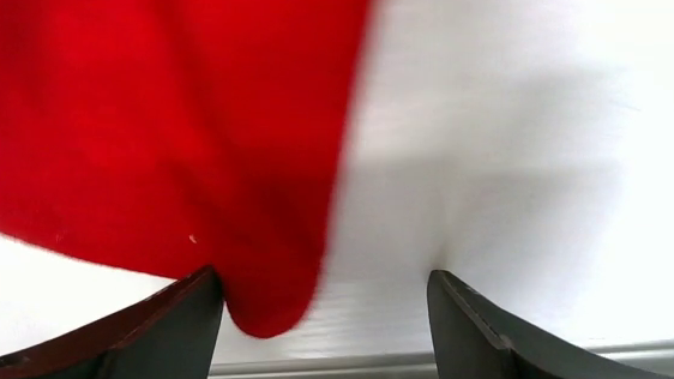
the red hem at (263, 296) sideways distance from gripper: 0.9 inches left.
